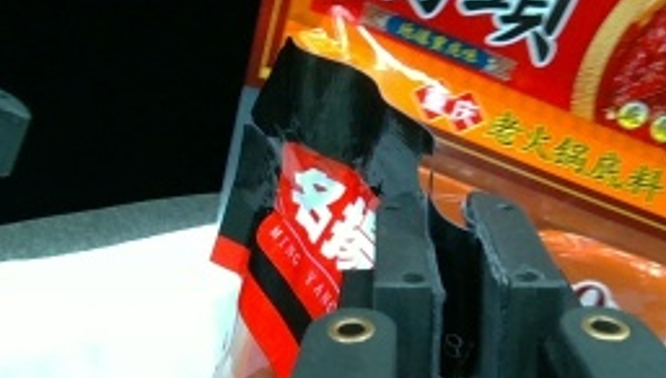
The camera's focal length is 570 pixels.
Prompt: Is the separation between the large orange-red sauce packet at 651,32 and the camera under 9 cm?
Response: no

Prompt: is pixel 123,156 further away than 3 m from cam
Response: no

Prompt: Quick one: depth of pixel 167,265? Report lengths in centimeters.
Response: 34.7 cm

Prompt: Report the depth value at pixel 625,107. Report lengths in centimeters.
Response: 16.4 cm

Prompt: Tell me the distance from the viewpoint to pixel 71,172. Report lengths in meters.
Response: 1.151 m

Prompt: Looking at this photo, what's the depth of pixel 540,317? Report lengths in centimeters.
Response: 7.3 cm

